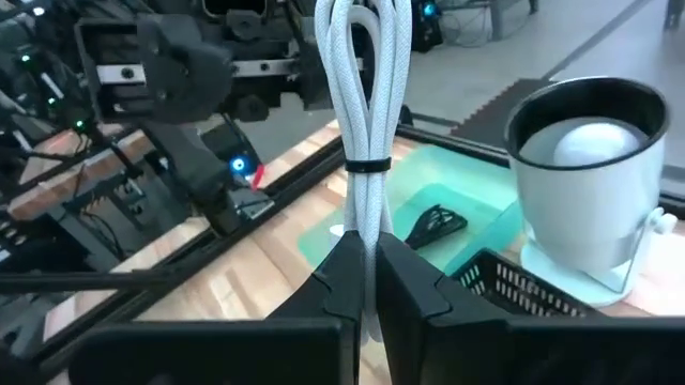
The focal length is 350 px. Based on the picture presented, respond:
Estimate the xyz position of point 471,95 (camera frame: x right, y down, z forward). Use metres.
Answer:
(0.908, -0.650, 2.409)

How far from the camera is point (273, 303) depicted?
0.48 meters

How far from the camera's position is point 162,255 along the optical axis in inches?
25.86

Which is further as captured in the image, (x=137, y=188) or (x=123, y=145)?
(x=137, y=188)

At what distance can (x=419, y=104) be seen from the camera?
101.17 inches

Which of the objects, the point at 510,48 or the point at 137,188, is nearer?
the point at 137,188

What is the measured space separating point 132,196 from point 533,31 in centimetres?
326.2

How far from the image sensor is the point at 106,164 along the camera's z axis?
53.22 inches

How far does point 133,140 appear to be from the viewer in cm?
140.9

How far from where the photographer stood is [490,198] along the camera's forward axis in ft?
1.61

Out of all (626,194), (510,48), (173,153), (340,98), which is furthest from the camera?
(510,48)

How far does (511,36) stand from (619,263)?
3194mm

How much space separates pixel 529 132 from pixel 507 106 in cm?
208.0

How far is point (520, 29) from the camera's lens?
9.775 feet

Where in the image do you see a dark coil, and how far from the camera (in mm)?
[435,222], 473 mm

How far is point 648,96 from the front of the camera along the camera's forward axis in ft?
0.84

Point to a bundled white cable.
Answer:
[364, 102]

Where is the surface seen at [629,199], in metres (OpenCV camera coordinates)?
(0.212, 0.007, 0.253)

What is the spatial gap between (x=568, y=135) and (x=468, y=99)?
2.29 m
